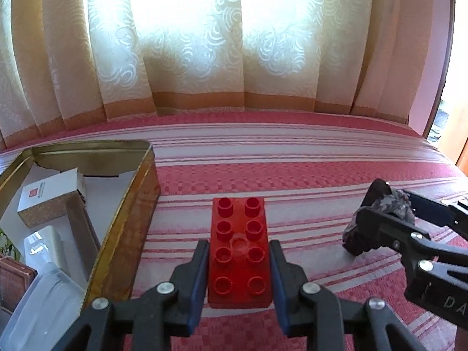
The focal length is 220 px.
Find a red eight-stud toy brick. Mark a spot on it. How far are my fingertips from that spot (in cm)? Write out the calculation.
Where the fingertips would meet: at (237, 248), depth ≈ 13.1 cm
Red eight-stud toy brick: at (239, 251), depth ≈ 10.9 cm
Ahead = object depth − fingertip depth = 10.9 − 13.1 = -2.2 cm
Right of the fingertips ≈ 0.1 cm
Down from the fingertips ≈ -0.4 cm
Total distance = √(ahead² + right² + down²) = √((-2.2)² + 0.1² + (-0.4)²) = 2.2 cm
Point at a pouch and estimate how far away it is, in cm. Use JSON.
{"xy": [391, 202], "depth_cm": 12.5}
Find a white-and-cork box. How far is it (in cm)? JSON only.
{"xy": [52, 200], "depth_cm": 14.9}
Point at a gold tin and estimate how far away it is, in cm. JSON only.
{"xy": [136, 190], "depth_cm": 14.9}
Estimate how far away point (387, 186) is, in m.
0.136
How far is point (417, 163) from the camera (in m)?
0.323
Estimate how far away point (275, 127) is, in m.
0.353
